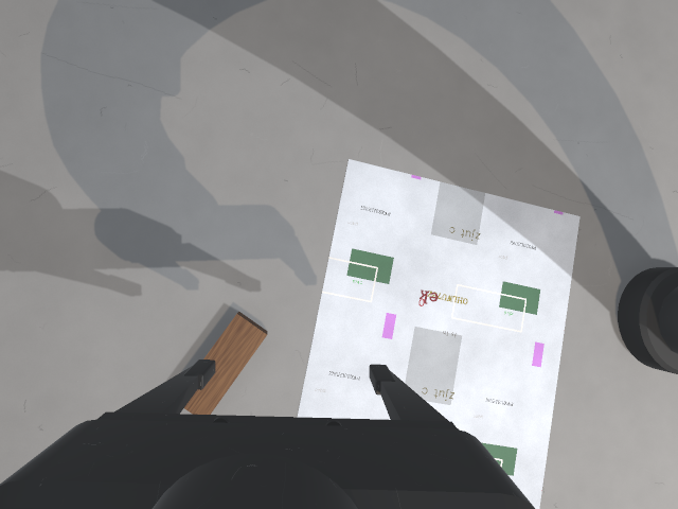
| Image vertical correction to aim the fingers at pixel x=555, y=71 | up |
| up-down alignment to the sheet of paper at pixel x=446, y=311, tool frame (meters) | 0.008 up |
| fingertip plane to the sheet of paper (meters) | 0.099 |
| the block depth along approach from the fingertips (meters) | 0.061 |
